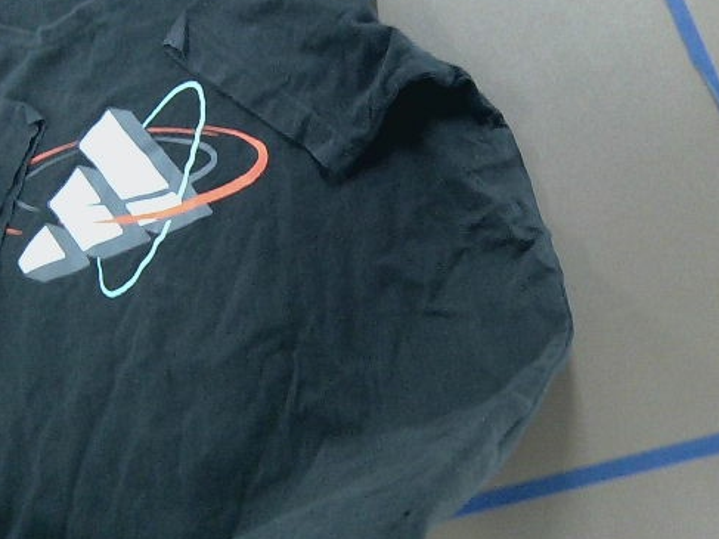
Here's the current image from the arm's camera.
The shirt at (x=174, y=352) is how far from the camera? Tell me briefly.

Maybe 46.9 cm.

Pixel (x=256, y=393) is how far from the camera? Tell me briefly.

Maybe 44.6 cm.

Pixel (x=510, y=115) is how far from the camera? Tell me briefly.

Maybe 42.9 cm.

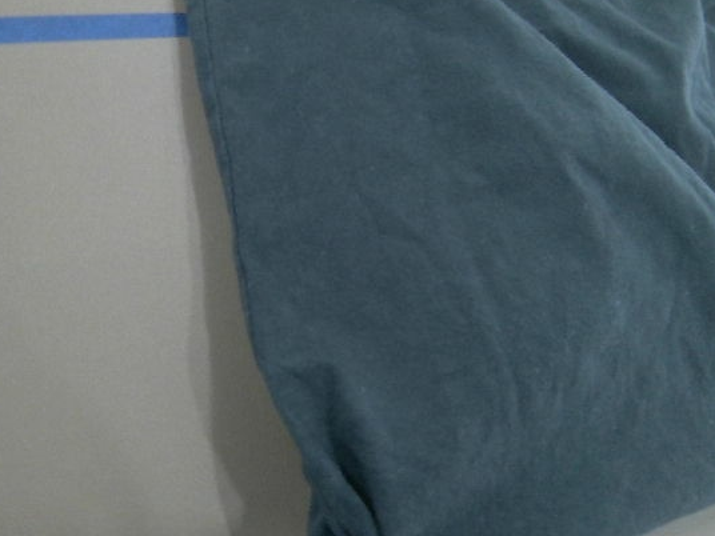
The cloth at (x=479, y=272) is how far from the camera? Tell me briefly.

Maybe 21.5 cm.

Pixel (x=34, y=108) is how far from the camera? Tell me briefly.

Maybe 18.8 cm.

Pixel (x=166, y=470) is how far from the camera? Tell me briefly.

Maybe 16.9 cm.

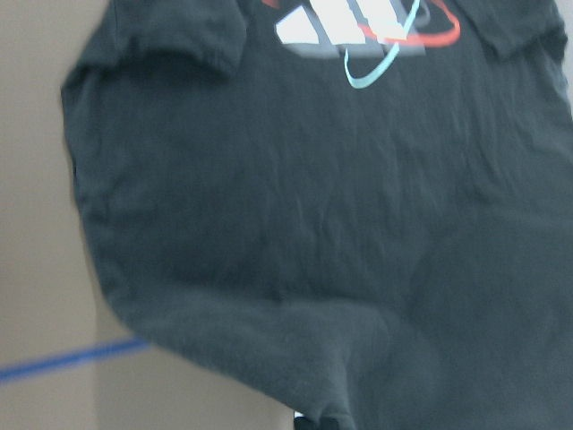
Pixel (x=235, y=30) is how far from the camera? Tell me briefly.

Maybe 36.2 cm.

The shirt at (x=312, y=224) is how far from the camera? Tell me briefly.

Maybe 38.3 cm.

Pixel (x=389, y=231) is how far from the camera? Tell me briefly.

Maybe 41.3 cm.

